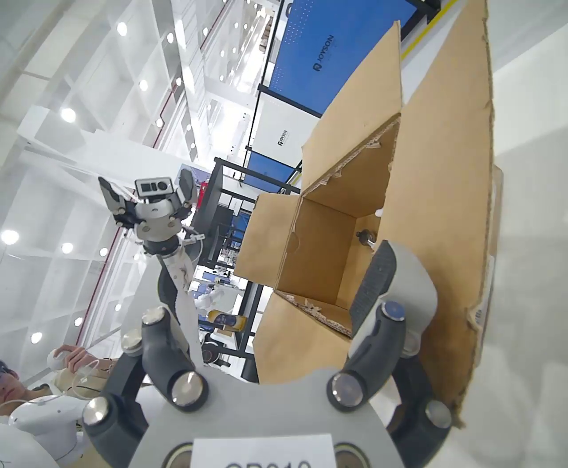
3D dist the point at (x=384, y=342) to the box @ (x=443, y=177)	12.6 centimetres
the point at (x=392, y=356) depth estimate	6.4 centimetres
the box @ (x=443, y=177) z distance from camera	13.5 centimetres
